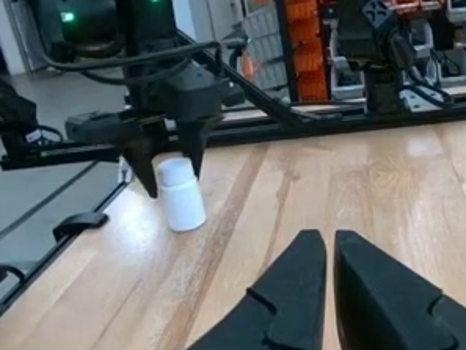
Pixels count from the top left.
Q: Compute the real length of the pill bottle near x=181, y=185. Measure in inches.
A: 3.1 in
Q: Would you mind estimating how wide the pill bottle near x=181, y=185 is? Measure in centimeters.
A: 3.9 cm
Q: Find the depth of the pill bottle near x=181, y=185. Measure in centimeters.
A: 52.5 cm
